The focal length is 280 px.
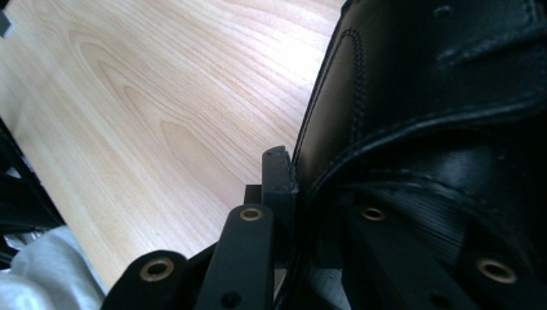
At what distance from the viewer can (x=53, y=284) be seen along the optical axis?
0.805 feet

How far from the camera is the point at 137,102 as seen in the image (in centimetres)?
23.9

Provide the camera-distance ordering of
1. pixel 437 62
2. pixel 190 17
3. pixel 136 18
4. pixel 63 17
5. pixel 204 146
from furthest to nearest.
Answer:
pixel 63 17 > pixel 136 18 > pixel 190 17 > pixel 204 146 > pixel 437 62

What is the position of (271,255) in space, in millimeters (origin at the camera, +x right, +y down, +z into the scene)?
(0, 22, 61)

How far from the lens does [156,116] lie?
228 millimetres

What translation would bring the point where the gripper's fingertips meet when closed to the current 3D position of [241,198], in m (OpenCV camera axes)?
(-0.029, 0.020, 0.074)

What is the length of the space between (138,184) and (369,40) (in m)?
0.206

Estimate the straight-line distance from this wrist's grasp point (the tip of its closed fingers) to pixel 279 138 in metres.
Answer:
0.075

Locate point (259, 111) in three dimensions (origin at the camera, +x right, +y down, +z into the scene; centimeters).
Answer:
(-0.8, -3.0, 19.3)

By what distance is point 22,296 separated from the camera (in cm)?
22.8

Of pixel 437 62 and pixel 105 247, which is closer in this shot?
pixel 437 62

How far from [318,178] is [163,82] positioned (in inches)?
7.85

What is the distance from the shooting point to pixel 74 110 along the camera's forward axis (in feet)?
0.882

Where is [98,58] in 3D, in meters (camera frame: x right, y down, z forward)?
(-0.168, -0.093, 0.268)

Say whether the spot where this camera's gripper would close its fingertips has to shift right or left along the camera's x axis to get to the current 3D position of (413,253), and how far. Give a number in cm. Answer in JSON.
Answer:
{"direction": "right", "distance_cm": 2.1}

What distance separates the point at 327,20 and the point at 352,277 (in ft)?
0.557

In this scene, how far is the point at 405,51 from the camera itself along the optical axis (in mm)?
66

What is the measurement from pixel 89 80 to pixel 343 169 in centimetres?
28.7

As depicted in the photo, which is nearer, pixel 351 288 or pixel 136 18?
pixel 351 288

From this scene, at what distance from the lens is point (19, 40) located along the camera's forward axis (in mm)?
327

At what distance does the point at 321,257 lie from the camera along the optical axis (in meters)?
0.080

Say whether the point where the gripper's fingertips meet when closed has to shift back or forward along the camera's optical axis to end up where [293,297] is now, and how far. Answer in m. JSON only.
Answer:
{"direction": "back", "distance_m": 0.026}

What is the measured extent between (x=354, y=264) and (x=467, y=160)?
3.8 cm

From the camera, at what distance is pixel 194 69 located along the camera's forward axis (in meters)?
0.222

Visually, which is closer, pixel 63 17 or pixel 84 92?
pixel 84 92

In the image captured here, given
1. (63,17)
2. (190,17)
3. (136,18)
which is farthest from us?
(63,17)
